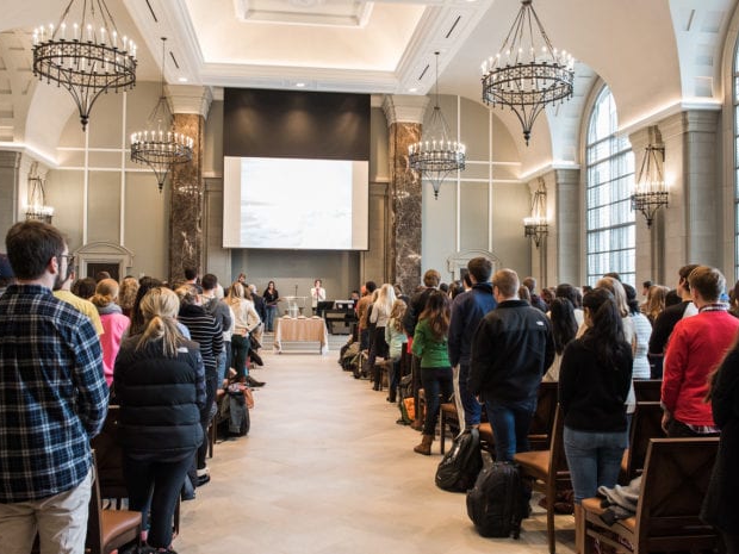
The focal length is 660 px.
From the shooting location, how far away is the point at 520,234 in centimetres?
1946

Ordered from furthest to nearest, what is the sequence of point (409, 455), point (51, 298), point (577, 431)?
1. point (409, 455)
2. point (577, 431)
3. point (51, 298)

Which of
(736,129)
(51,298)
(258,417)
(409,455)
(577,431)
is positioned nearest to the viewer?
(51,298)

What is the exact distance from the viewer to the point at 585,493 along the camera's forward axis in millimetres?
3527

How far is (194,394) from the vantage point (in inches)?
135

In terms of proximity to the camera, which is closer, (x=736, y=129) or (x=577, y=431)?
(x=577, y=431)

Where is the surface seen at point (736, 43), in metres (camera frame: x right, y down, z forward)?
(5.90, -3.76, 10.71)

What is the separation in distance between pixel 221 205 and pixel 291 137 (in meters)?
2.76

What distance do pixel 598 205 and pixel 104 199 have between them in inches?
513

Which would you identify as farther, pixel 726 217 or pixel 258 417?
pixel 726 217

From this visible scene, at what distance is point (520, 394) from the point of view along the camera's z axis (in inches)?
174

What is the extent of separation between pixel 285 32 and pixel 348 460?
1308cm

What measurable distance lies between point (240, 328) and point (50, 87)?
10338 mm

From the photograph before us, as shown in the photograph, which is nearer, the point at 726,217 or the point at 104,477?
the point at 104,477

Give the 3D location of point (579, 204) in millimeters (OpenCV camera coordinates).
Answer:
(5440, -1882, 17143)

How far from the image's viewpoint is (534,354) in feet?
14.5

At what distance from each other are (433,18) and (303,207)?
6.90 m

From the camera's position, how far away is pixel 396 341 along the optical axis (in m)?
9.02

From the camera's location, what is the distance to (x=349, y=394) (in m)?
9.84

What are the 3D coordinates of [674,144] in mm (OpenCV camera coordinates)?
(5243, -2279, 11437)

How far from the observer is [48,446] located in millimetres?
2201

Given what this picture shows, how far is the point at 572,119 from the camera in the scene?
17.0 metres

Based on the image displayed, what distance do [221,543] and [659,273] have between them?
10.2m
